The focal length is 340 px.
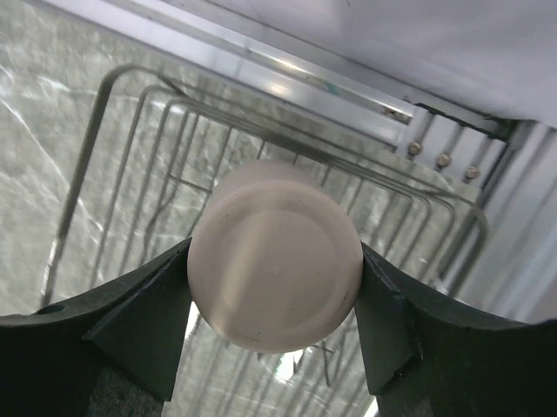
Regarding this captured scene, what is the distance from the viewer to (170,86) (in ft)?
1.01

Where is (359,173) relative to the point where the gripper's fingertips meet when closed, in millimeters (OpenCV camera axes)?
(74, -49, 165)

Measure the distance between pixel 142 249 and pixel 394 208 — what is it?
255 mm

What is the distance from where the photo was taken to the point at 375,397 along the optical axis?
104 millimetres

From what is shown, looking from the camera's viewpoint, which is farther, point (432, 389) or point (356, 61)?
point (356, 61)

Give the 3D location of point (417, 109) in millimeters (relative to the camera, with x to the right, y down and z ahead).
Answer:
(122, -91, 314)

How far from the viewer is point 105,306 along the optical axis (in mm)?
78

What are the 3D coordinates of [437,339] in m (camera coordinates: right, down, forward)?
(0.029, 0.025, 0.064)

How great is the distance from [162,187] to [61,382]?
0.29 metres

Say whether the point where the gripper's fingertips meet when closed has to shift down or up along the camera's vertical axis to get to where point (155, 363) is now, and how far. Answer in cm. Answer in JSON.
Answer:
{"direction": "down", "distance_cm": 2.8}

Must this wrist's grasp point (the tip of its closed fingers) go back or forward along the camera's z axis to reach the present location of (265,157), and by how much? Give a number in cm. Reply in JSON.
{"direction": "forward", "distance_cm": 16.8}

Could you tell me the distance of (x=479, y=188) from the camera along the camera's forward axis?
31.5 centimetres

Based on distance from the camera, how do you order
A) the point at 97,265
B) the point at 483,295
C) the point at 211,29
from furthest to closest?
the point at 97,265 → the point at 483,295 → the point at 211,29

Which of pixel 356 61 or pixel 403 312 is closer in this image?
pixel 403 312

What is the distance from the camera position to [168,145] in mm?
322

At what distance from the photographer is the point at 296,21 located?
278 millimetres

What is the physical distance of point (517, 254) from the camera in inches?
12.64

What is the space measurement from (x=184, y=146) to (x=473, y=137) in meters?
0.27

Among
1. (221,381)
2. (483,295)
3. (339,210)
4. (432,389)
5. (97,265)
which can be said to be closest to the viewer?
(432,389)

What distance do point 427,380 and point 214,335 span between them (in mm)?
338

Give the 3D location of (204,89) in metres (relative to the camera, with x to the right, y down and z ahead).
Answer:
(-0.073, -0.106, 0.307)

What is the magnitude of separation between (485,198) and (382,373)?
274 mm

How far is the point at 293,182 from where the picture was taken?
112 mm

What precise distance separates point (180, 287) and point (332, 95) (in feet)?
0.81

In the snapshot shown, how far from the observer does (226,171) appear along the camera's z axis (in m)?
0.32

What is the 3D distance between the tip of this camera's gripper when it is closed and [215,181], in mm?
192
